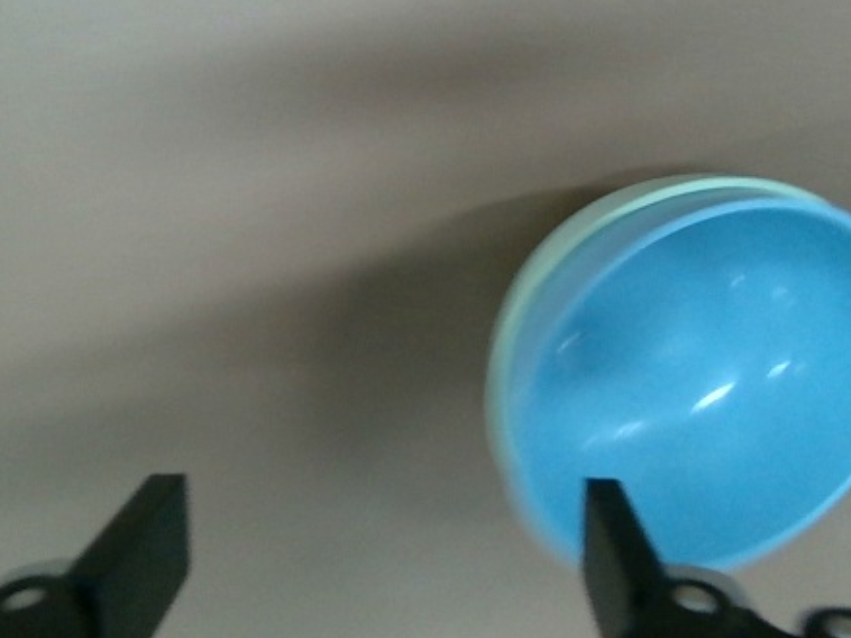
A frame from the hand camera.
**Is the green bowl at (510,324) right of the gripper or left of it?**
Confirmed: right.

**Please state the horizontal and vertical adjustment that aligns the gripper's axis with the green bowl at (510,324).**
The gripper should go 35 mm to the right and 21 mm up.

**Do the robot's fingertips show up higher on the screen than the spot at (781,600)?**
Yes.

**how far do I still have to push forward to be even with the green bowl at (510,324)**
Still 78 mm.

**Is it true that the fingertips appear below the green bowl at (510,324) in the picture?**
Yes.

